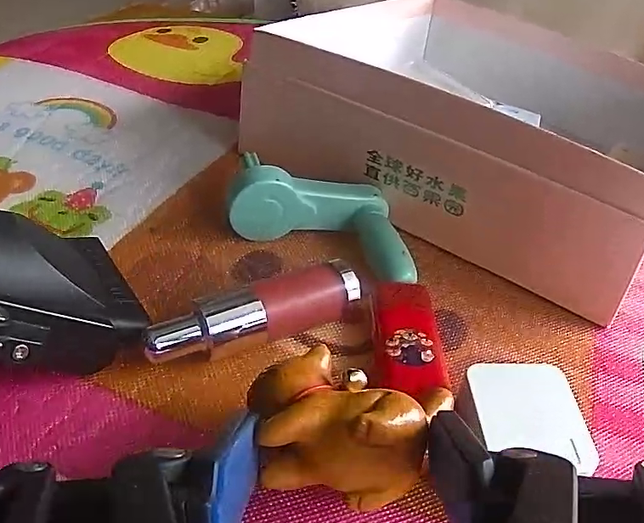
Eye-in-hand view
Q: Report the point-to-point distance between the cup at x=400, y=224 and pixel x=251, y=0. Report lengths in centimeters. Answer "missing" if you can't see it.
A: missing
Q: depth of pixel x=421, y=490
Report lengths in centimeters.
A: about 17.0 centimeters
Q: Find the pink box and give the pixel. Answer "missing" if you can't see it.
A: x=453, y=185
